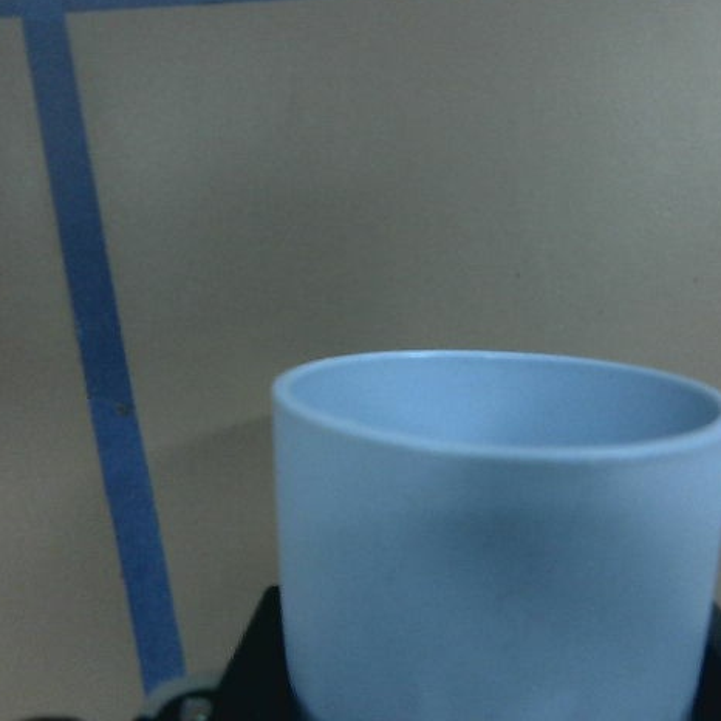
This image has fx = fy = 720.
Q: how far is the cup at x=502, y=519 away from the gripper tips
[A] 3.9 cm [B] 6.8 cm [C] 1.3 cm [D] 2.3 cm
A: [B] 6.8 cm
